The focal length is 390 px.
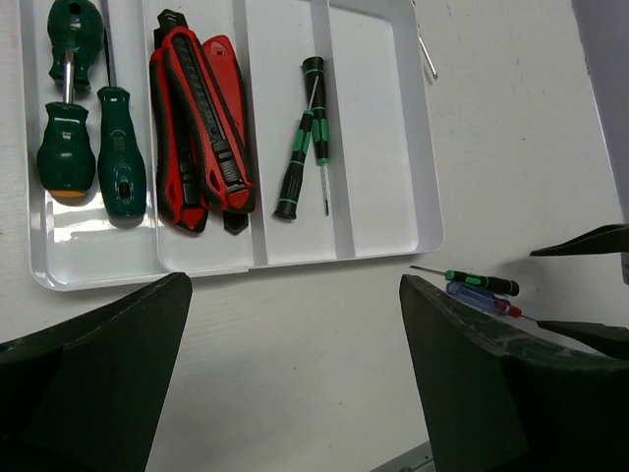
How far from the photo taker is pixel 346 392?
0.353 meters

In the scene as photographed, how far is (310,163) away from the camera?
1.179 ft

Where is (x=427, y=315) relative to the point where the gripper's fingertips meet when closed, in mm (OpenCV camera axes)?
(42, 6, -32)

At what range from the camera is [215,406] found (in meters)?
0.303

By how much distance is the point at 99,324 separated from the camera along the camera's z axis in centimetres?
9.2

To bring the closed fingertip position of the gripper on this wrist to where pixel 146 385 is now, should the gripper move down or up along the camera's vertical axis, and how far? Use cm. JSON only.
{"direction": "down", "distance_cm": 2.6}

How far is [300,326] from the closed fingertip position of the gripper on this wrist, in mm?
201

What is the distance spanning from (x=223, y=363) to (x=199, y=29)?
280mm

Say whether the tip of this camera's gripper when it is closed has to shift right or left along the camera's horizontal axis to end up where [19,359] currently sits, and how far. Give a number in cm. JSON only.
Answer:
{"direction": "left", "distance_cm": 4.5}

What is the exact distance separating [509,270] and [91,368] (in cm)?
47.8

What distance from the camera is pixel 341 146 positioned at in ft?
1.138

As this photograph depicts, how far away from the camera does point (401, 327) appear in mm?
387

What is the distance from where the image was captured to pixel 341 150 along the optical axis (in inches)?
13.69

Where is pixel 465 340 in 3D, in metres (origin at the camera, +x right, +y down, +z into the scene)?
(0.036, 0.023, 0.087)

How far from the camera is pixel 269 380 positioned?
0.324 metres

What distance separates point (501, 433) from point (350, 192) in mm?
316

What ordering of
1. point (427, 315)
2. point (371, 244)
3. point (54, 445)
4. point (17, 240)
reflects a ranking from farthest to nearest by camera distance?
point (371, 244)
point (17, 240)
point (427, 315)
point (54, 445)

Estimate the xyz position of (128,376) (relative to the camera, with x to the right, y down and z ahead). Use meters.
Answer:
(-0.047, 0.036, 0.101)

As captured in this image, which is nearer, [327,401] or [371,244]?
[327,401]

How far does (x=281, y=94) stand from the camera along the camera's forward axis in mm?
355

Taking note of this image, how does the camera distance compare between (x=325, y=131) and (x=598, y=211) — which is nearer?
(x=325, y=131)

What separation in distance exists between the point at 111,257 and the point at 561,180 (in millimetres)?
561

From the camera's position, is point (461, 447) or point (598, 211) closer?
point (461, 447)

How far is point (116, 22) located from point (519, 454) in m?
0.362

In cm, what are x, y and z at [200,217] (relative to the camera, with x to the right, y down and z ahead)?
(-8.1, -1.7, 29.3)

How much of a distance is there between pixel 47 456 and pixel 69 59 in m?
0.269

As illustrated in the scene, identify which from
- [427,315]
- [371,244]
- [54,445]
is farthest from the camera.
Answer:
[371,244]
